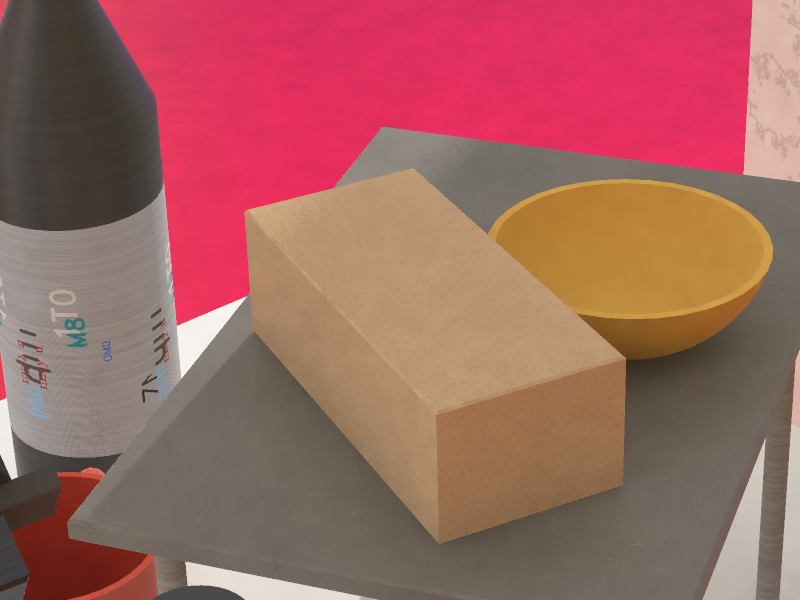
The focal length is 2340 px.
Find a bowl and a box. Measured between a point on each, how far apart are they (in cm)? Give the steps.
Bowl: pixel (641, 259), depth ≈ 82.6 cm
Box: pixel (436, 353), depth ≈ 70.1 cm
Gap in the image plane ≈ 8.0 cm
Depth gap = 82.6 − 70.1 = 12.5 cm
Distance = √(gap in the image plane² + depth gap²) = √(8.0² + 12.5²) = 14.8 cm
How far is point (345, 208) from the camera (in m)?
0.782
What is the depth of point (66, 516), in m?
0.903
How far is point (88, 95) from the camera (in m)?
0.921
